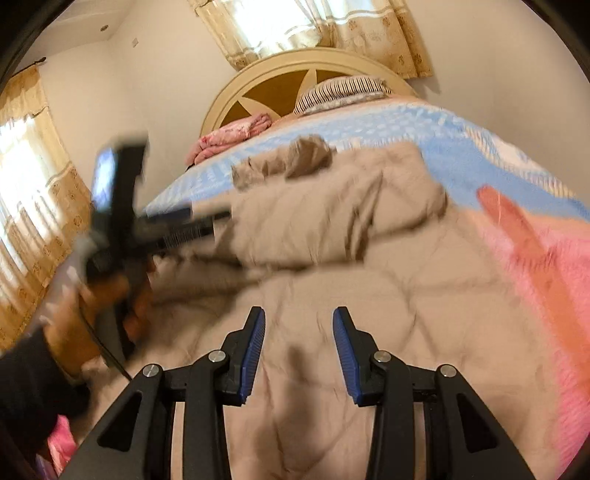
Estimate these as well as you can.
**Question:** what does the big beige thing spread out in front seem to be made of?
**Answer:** soft quilted fabric

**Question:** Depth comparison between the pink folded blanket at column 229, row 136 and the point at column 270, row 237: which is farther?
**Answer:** the pink folded blanket at column 229, row 136

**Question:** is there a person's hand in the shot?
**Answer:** yes, a hand is visible on the left side.

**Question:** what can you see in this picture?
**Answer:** there's a bed with a rounded headboard, a striped pillow, a folded pink cloth, a big beige quilted item, a colorful bedspread, patterned curtains, and a hand holding a black device.

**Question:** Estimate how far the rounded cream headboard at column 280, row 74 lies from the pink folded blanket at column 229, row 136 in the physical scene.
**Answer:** 66.7 cm

